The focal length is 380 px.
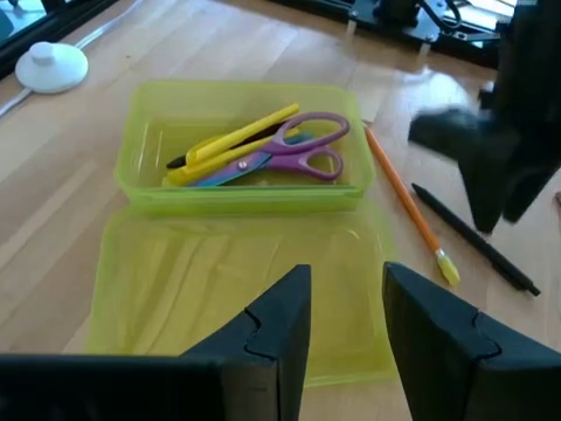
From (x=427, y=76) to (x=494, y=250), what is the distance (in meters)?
0.27

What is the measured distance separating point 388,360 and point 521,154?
0.17 meters

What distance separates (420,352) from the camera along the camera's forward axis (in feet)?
0.25

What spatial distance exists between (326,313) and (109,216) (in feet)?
0.66

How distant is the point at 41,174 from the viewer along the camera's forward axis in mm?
352

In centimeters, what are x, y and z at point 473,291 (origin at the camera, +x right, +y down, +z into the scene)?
(16.6, 7.0, 31.3)

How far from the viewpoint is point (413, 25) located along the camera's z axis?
20.52 inches

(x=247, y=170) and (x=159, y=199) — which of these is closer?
(x=159, y=199)

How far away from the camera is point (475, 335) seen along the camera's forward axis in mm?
62

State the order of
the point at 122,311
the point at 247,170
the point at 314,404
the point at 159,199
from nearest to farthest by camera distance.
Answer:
the point at 314,404 → the point at 122,311 → the point at 159,199 → the point at 247,170

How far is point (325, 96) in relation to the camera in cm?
39.9

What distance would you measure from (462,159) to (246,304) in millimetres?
185

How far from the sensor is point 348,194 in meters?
0.32

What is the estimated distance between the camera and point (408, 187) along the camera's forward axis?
14.83 inches

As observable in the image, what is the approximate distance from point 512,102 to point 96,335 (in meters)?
0.32

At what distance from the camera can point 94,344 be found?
10.57 inches

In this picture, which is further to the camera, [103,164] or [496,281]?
[103,164]

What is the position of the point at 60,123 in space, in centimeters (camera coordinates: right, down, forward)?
(-22.1, -8.7, 39.2)

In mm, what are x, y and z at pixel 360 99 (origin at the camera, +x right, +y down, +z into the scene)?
(98, -133, 454)

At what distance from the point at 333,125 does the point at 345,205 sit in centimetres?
10.5

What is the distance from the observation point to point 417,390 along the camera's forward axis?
78 mm

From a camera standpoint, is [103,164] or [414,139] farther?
[103,164]

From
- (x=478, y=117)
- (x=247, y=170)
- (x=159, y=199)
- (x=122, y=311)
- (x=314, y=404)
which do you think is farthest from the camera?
(x=247, y=170)
